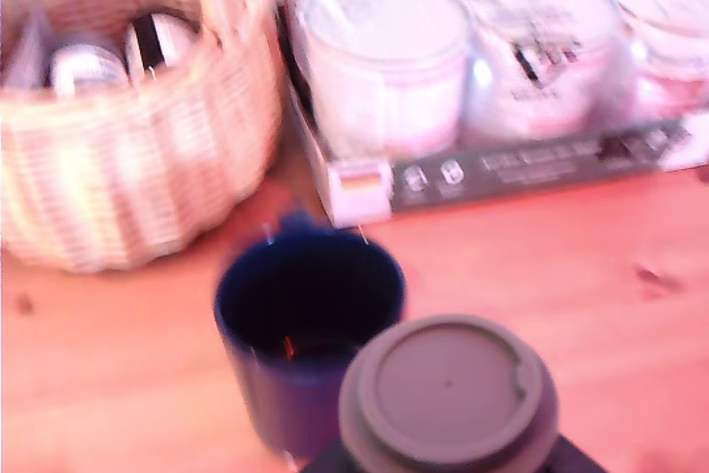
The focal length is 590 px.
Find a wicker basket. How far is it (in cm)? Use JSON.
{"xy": [118, 174], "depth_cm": 30.6}
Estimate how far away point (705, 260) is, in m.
0.417
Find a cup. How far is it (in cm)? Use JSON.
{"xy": [312, 292], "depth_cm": 30.8}
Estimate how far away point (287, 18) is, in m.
0.399
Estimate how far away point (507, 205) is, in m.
0.436
